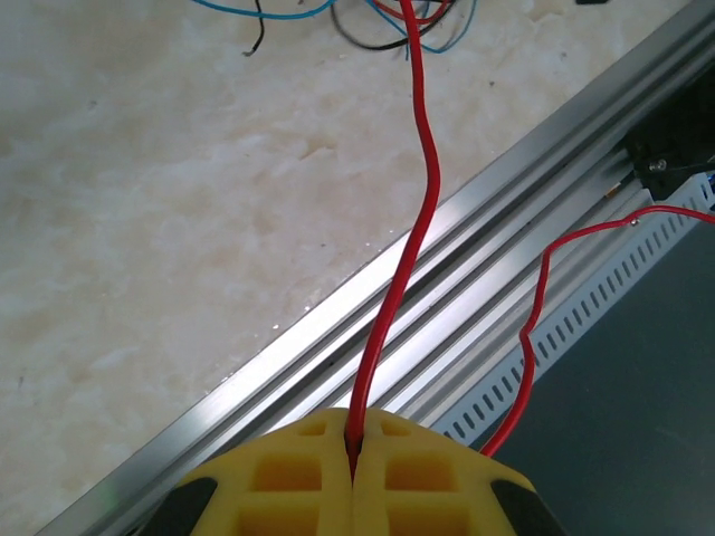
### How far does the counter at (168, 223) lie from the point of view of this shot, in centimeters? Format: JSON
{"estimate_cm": 26.3}

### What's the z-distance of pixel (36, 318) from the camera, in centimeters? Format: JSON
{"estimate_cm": 24.7}

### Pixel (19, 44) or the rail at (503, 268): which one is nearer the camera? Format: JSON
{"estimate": "pixel (19, 44)"}

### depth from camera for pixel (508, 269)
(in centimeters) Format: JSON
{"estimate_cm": 34.8}

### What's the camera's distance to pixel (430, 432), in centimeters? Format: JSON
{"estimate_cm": 8.0}

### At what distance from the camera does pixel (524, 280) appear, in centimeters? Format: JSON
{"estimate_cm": 35.6}

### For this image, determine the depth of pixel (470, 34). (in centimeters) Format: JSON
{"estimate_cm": 31.3}

